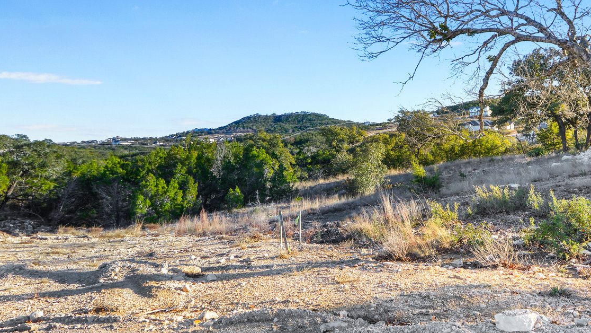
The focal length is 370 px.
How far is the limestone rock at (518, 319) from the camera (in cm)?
260.4
